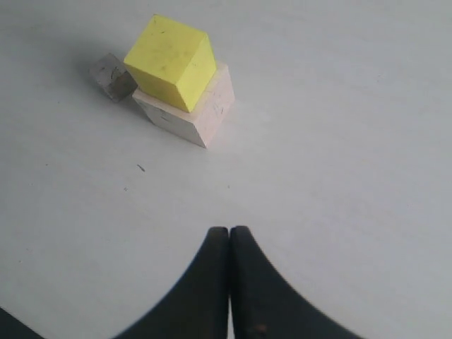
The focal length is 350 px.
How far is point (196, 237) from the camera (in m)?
0.403
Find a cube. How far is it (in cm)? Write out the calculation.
Location: (171, 63)
Endpoints: (137, 41), (208, 82)
Apparent span = √((208 - 137)² + (82 - 41)²) = 82 px
Actual span ≈ 8.2 cm
Distance from the camera = focal length × actual span / apparent span = 350 × 8.2 / 82 = 35.0 cm
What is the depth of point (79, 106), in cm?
48.7
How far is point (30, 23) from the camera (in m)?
0.551
